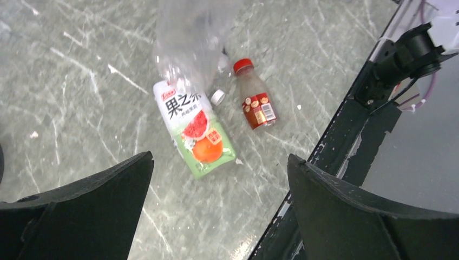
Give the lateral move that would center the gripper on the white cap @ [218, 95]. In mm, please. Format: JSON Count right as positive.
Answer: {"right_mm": -15}
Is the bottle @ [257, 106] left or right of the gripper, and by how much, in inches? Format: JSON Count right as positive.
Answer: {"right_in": 2.2}
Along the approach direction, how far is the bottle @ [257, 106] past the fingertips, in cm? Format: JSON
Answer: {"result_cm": 22.6}
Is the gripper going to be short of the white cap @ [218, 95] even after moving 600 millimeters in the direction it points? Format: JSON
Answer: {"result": false}
